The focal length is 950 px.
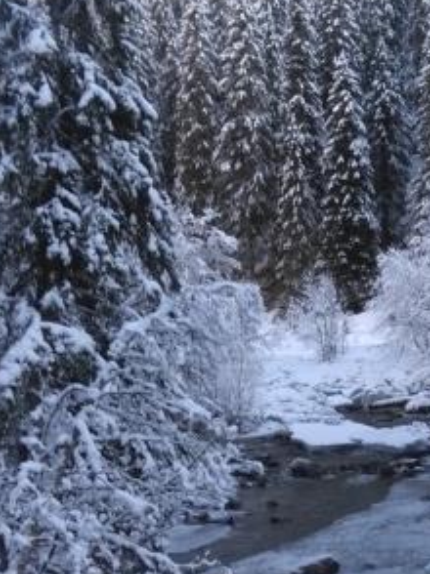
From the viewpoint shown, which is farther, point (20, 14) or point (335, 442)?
point (335, 442)

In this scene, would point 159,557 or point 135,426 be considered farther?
point 135,426

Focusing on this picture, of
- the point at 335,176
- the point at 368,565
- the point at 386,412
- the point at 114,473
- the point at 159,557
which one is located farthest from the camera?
the point at 335,176

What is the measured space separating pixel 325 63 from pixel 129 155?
134 feet

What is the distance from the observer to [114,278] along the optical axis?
42.9ft

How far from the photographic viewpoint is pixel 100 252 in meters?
12.7

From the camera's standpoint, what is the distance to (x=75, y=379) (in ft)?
40.0

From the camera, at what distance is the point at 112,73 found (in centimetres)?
1363

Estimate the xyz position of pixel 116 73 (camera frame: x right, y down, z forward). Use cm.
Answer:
(-134, -296, 1370)

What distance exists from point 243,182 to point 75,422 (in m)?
39.2

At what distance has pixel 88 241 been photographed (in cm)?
1259

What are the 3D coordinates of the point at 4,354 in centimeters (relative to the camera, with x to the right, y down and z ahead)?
(-260, 86, 1231)

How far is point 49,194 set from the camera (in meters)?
12.7

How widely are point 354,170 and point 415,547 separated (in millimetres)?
29889

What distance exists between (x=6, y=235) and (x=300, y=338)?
32.8 m

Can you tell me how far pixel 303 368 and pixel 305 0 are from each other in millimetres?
23700

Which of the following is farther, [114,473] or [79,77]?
[79,77]

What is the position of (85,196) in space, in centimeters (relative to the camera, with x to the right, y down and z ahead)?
(-168, -118, 1290)

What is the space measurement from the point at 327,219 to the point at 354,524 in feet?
91.8

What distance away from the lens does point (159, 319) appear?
33.1ft

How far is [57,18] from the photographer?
13055 millimetres

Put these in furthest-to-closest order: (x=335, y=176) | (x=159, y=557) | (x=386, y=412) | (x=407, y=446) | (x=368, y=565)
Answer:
(x=335, y=176) → (x=386, y=412) → (x=407, y=446) → (x=368, y=565) → (x=159, y=557)

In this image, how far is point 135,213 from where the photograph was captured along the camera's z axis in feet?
44.7
